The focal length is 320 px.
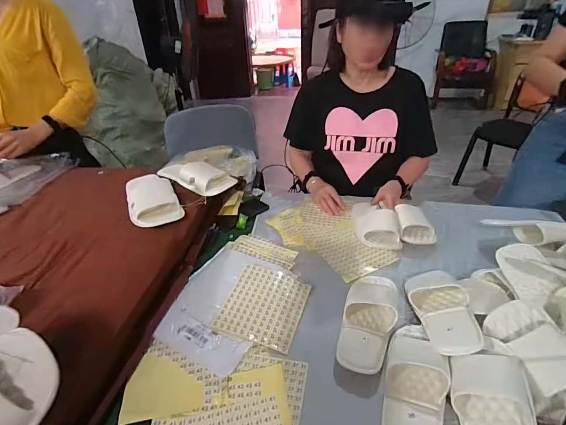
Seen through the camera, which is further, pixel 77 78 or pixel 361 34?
pixel 77 78

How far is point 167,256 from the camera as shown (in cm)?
67.9

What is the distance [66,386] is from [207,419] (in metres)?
0.207

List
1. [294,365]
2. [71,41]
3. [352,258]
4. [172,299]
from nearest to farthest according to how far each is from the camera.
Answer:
[294,365]
[172,299]
[352,258]
[71,41]

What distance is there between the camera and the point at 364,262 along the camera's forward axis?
78.9 centimetres

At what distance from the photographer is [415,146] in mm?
1139

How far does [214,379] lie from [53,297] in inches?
12.37

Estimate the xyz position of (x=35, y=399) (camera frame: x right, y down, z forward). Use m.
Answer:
(-0.286, 0.216, 0.374)

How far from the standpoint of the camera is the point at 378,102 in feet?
3.832

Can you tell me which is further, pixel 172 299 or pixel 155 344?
pixel 172 299

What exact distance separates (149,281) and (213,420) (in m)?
0.268

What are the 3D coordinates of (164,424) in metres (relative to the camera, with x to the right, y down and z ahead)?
(-0.178, 0.318, 0.487)

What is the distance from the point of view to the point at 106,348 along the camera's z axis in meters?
0.514

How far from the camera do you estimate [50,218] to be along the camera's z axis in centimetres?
80.1

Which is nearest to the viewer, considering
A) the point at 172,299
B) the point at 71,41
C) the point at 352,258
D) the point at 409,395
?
the point at 409,395

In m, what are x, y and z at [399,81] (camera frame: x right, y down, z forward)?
(0.402, -0.454, 1.121)

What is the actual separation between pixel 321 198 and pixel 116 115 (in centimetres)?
205.3

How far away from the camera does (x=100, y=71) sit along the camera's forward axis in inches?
88.35

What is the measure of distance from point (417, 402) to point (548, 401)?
181 millimetres

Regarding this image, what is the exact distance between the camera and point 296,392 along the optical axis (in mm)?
527

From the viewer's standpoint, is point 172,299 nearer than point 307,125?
Yes

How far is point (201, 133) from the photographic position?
1.699m

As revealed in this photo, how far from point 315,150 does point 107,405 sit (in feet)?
3.201
